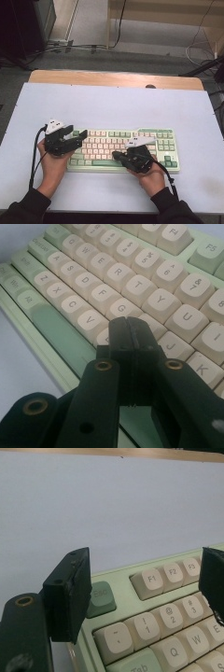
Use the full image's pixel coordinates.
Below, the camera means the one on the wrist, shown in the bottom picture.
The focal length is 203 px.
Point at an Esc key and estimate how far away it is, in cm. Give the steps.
Location: (101, 597)
Edge pixels: (93, 583), (102, 614)
Size in pixels = √((102 - 93)² + (614 - 583)²) = 32 px
Physical size ≈ 1.9 cm
Distance from the camera = focal length · physical size / size in pixels = 203 · 1.9 / 32 = 12.1 cm
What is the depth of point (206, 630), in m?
0.130
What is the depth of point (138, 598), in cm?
13.5
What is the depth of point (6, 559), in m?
0.161
